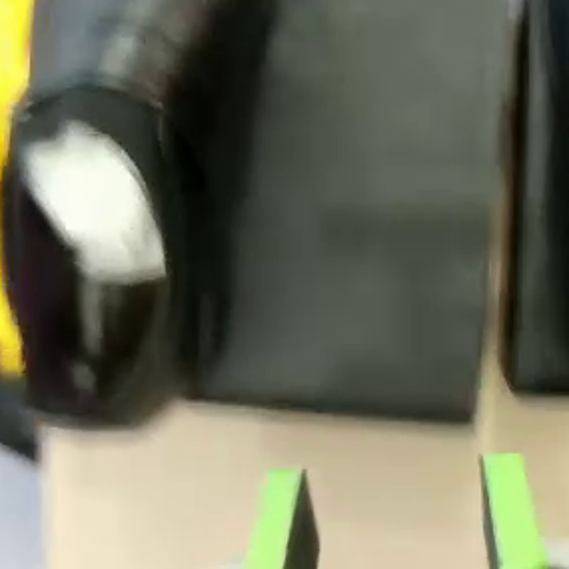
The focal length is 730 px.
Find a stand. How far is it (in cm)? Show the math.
Pixel: (368, 174)
Endpoints: (256, 111), (495, 142)
Size in the image = √((495 - 256)² + (142 - 111)²) = 241 px
Actual size ≈ 9.9 cm
Depth = focal length × actual size / size in the image = 730 × 9.9 / 241 = 30.0 cm
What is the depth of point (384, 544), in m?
0.373
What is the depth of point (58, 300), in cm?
26.1
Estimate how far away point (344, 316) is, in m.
0.305
